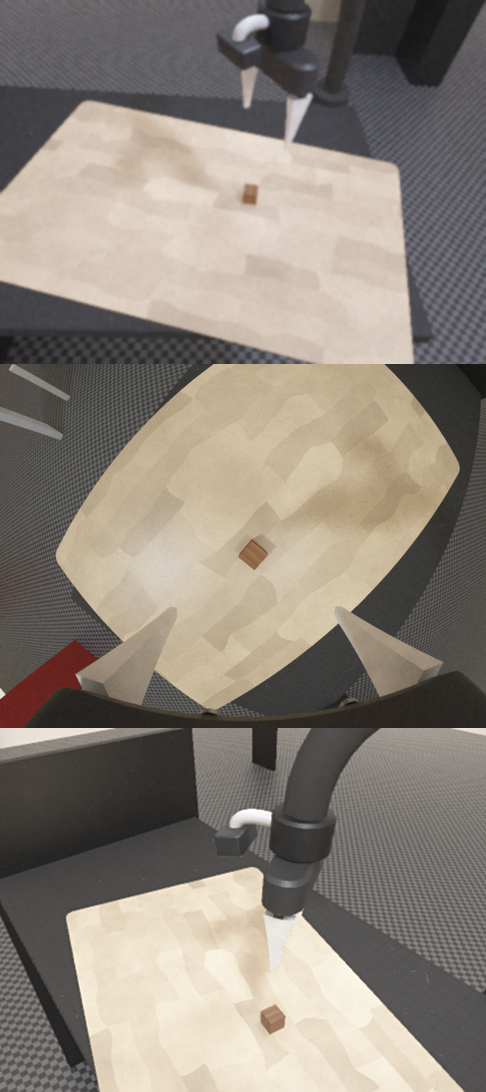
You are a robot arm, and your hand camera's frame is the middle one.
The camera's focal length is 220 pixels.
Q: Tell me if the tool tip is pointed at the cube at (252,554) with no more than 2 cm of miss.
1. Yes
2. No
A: 1
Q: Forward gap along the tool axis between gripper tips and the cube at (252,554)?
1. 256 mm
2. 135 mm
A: 2
